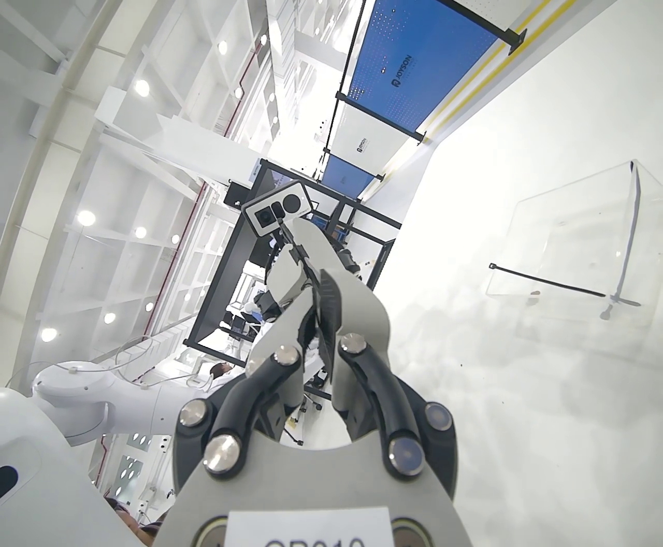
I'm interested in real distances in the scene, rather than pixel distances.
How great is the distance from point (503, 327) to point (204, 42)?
465.6 centimetres

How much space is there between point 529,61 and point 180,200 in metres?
4.514

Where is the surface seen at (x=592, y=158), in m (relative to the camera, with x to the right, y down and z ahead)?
(0.245, -0.099, 0.214)

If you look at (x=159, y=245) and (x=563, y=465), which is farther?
(x=159, y=245)

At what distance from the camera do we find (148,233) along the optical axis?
3745mm

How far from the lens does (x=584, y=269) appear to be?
189mm

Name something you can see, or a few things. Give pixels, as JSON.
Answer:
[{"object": "thin black strip", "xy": [291, 239]}, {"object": "clear shallow tray", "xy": [565, 206]}, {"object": "black zip tie", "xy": [549, 282]}]

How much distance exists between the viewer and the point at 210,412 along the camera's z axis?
6.9 cm

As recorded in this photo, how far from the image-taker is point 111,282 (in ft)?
11.017

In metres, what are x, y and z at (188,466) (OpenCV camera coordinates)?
(-0.033, 0.049, 0.059)

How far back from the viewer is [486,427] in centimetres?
21.5

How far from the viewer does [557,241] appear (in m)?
0.222

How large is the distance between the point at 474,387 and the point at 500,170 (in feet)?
0.933

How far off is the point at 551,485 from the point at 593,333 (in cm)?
10.6

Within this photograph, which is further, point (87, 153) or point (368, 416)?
point (87, 153)

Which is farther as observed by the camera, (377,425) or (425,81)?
(425,81)

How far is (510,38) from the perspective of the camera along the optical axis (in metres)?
1.290

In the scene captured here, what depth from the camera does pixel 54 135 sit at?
2120mm
